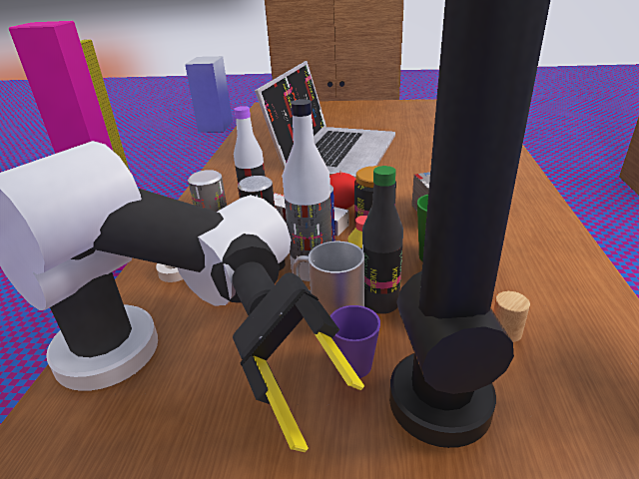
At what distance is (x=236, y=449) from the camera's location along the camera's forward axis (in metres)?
0.534

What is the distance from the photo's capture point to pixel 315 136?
138.0cm

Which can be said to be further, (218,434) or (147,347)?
(147,347)

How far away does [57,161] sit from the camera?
48.2 cm

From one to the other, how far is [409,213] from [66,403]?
2.326 ft

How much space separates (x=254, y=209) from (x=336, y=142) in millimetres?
773

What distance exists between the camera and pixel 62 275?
0.527m

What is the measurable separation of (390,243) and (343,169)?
1.826ft

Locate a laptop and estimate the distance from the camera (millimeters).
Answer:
(327, 140), 1358 millimeters

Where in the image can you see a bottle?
[306, 190]

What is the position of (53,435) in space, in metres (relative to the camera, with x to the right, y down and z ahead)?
(-0.326, 0.240, 0.561)

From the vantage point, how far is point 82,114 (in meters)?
1.590

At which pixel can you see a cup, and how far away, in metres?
(356, 328), 0.632 metres

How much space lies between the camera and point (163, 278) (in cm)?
81.7

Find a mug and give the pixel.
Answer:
(335,282)

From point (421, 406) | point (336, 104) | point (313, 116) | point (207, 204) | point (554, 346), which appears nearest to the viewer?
point (421, 406)

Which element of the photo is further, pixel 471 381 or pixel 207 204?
pixel 207 204

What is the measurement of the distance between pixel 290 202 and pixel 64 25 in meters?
1.264

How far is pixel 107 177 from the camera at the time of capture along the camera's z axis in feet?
1.634

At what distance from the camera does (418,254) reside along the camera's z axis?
2.800 feet

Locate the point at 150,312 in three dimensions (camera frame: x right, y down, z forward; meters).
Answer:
(-0.277, 0.120, 0.749)
